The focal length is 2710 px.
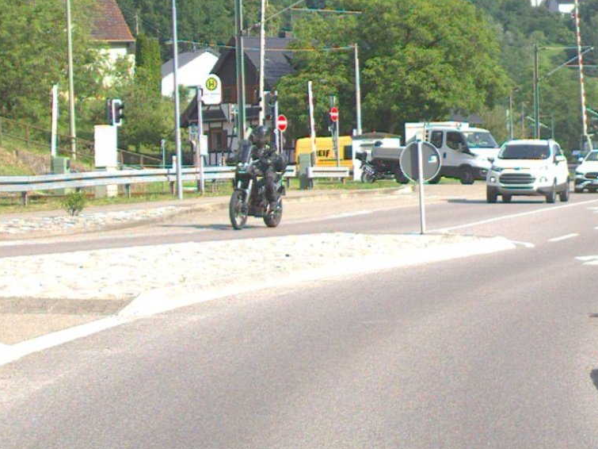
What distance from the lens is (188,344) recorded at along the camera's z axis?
2316 centimetres

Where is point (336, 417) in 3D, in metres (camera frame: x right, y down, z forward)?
(0.22, 1.13, 16.02)

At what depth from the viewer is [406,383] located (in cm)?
1916

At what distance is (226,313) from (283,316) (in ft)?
5.64

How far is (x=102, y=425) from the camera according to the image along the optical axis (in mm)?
15461

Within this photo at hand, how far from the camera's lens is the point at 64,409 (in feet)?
54.4

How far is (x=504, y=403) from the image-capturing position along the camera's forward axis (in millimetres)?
17307

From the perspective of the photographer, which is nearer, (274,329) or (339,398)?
(339,398)

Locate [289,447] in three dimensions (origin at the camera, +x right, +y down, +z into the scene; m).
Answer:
(-0.05, 1.16, 14.20)

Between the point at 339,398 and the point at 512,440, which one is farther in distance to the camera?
the point at 339,398

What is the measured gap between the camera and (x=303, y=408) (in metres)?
16.8

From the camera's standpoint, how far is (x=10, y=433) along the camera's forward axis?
14979 mm

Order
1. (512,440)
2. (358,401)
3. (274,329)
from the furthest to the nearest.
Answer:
(274,329) → (358,401) → (512,440)

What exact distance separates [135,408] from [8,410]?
766mm

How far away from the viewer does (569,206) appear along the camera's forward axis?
69.6 m

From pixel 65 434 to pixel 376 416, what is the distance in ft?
7.52

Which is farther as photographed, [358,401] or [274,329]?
[274,329]

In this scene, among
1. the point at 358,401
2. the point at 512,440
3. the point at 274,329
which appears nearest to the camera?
the point at 512,440

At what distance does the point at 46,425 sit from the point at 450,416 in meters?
2.55

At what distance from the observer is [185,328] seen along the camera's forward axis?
24.2m

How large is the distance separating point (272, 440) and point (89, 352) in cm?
732

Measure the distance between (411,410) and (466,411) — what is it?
1.14 feet

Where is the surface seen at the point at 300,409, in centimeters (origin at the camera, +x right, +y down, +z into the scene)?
(1, 112, 1656)
